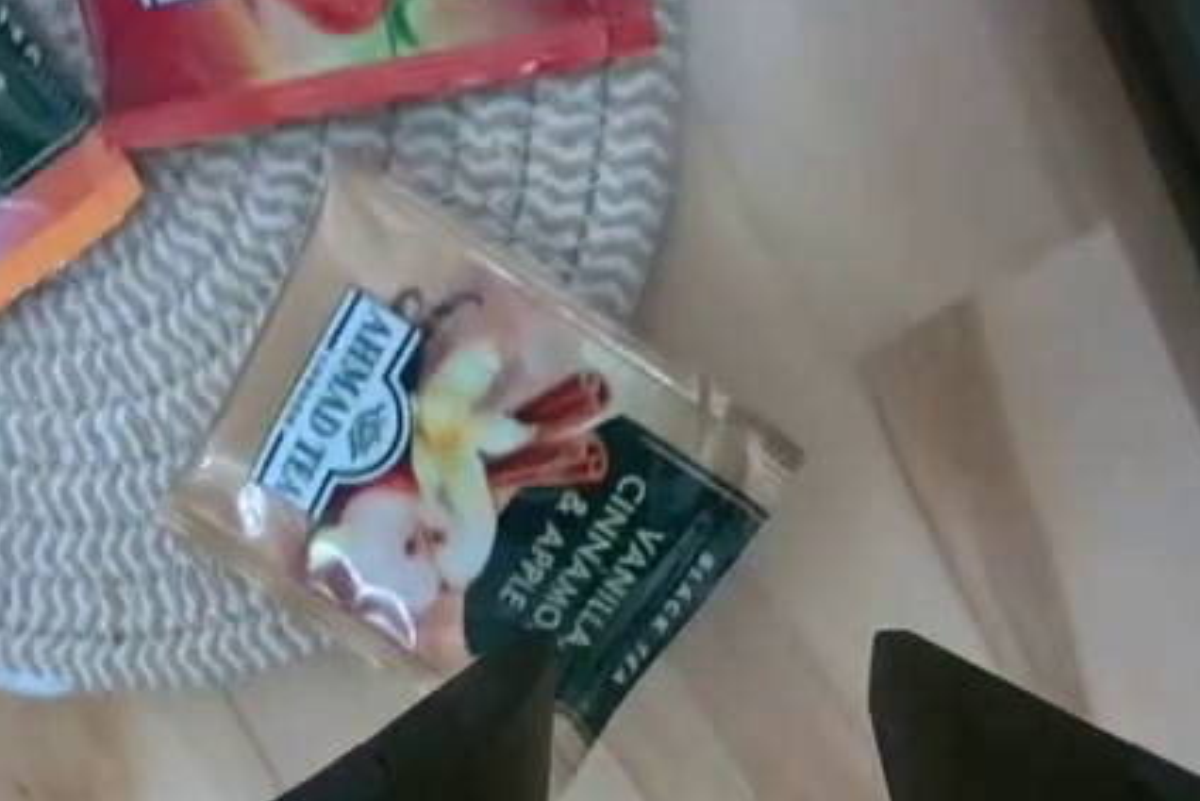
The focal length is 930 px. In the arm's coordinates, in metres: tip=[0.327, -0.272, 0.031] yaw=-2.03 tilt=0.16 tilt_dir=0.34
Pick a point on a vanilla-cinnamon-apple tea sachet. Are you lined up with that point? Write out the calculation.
Vanilla-cinnamon-apple tea sachet: at (476, 476)
Spot straight below the gripper: (720, 588)
Error right in the picture ≈ -0.034 m
Error up in the picture ≈ 0.015 m
Picture right, in the arm's axes = (cos(yaw), sin(yaw)) = (cos(-2.03), sin(-2.03)) = (-0.443, -0.896)
Picture up, in the arm's axes = (-sin(yaw), cos(yaw)) = (0.896, -0.443)
Move = error right × picture right + error up × picture up = -0.034 × (-0.443, -0.896) + 0.015 × (0.896, -0.443) = (0.029, 0.024) m
New position = tip + move = (0.327, -0.272) + (0.029, 0.024) = (0.356, -0.248) m
Distance to move = √(0.029² + 0.024²) = 0.038 m
Lined up (within 0.02 m)? 0.038 ≥ 0.02, so no
